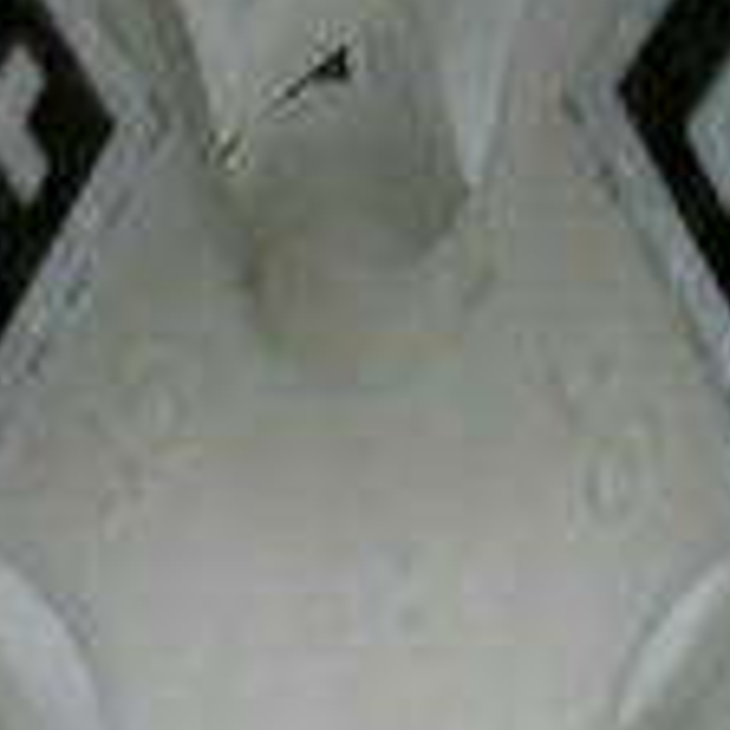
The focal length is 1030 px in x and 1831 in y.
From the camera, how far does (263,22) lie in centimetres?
17.2

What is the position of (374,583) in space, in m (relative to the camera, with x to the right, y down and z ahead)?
(0.001, 0.009, 0.078)

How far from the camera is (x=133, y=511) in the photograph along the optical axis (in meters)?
0.07

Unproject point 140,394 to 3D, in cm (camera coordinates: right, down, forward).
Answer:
(-1.6, 0.1, 7.4)

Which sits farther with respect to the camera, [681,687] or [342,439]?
[681,687]

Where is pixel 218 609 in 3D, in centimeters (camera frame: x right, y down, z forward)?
(-1.1, 1.0, 7.8)

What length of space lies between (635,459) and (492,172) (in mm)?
16

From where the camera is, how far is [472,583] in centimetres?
7.8

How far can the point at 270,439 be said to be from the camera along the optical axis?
0.07m

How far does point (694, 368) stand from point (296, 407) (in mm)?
28

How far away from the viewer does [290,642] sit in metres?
0.08

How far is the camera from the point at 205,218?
0.07 metres

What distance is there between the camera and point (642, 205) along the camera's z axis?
0.240 ft

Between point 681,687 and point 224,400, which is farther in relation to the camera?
point 681,687

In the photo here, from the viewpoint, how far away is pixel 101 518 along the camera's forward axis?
0.08 m

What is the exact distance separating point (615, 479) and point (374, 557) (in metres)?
0.02

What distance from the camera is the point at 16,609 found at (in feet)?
0.65

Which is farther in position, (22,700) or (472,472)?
(22,700)

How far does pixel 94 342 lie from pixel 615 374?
3.7 cm

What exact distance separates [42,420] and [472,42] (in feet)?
0.40

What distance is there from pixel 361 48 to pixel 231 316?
0.312 ft
